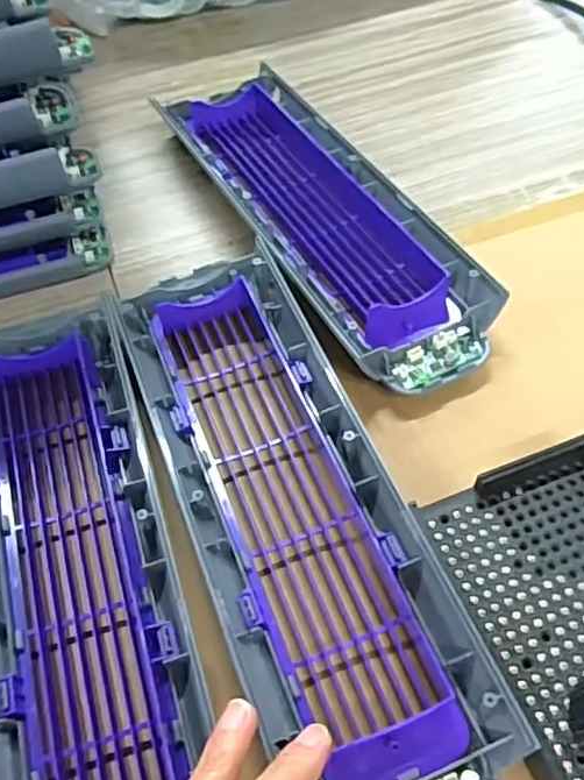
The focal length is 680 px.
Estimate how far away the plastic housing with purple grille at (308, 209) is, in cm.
39.0
